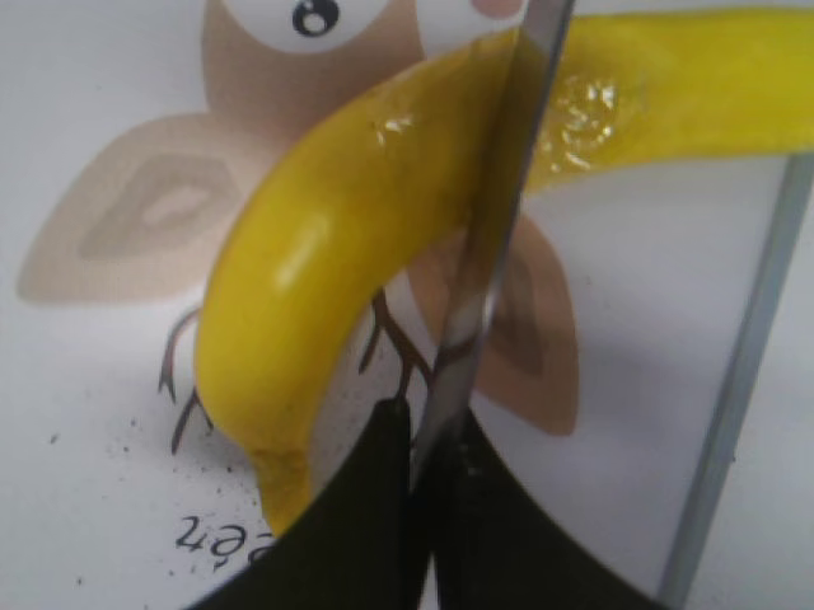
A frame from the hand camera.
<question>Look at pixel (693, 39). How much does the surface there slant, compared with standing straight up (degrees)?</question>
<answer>Approximately 73°.</answer>
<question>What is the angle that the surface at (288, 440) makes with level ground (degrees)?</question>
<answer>Approximately 38°.</answer>
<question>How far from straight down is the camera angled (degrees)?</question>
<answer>Approximately 7°.</answer>
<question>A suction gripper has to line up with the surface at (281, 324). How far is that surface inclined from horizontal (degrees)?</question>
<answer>Approximately 15°.</answer>
